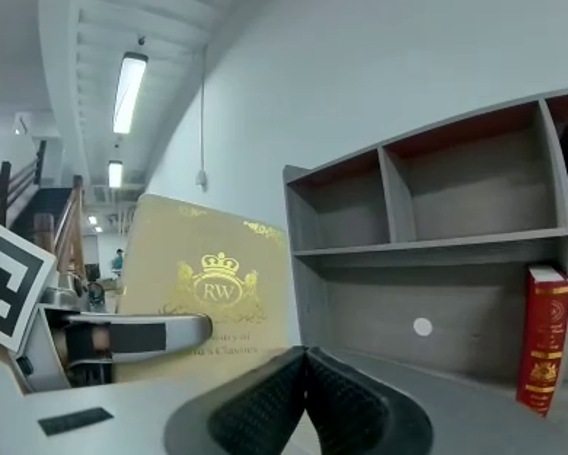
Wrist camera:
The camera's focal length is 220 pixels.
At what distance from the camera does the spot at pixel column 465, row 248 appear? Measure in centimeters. approximately 36.9 centimeters
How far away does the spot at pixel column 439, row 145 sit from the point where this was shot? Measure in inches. approximately 15.4 inches
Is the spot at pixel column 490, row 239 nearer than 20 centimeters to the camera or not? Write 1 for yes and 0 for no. 0
